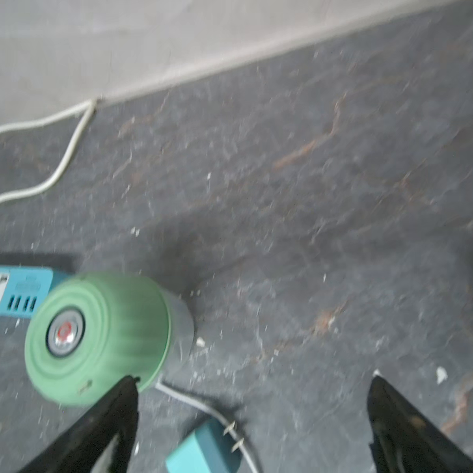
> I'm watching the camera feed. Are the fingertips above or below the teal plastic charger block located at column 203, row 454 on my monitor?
In the photo, the fingertips are above the teal plastic charger block located at column 203, row 454.
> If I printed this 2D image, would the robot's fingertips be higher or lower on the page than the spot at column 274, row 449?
In the 2D image, the robot's fingertips appear higher than the spot at column 274, row 449.
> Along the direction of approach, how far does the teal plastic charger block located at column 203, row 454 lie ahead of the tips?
Something like 2.1 inches.
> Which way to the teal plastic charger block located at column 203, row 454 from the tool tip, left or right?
The answer is left.
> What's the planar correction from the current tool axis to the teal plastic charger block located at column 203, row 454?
The gripper should go 1.7 inches left and 5.8 inches down.
